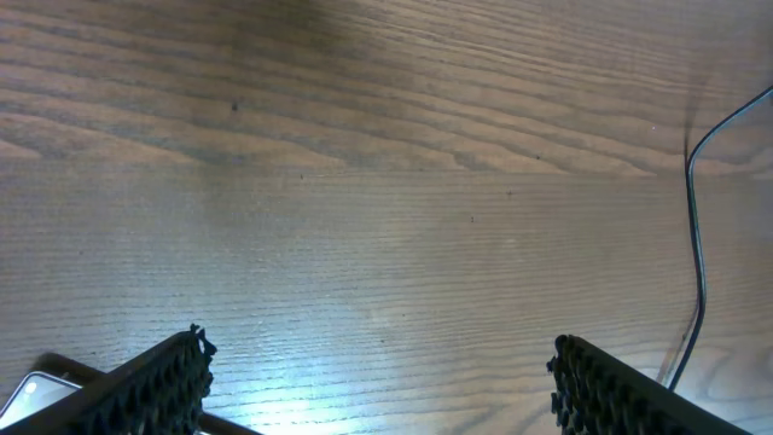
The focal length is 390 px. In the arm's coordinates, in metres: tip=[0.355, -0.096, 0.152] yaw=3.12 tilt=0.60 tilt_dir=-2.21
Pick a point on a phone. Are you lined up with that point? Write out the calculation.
Phone: pixel (44, 388)
Going straight down, the gripper lands at: (292, 275)
Error right in the image ≈ -0.124 m
Error up in the image ≈ -0.054 m
Image right, in the arm's axes = (cos(yaw), sin(yaw)) = (cos(3.12), sin(3.12)) = (-1.000, 0.022)
Image up, in the arm's axes = (-sin(yaw), cos(yaw)) = (-0.022, -1.000)
Move = error right × image right + error up × image up = -0.124 × (-1.000, 0.022) + (-0.054) × (-0.022, -1.000) = (0.125, 0.051) m
New position = tip + move = (0.355, -0.096) + (0.125, 0.051) = (0.480, -0.045) m
Distance to move = √(0.125² + 0.051²) = 0.135 m
Lined up (within 0.02 m)? 0.135 ≥ 0.02, so no
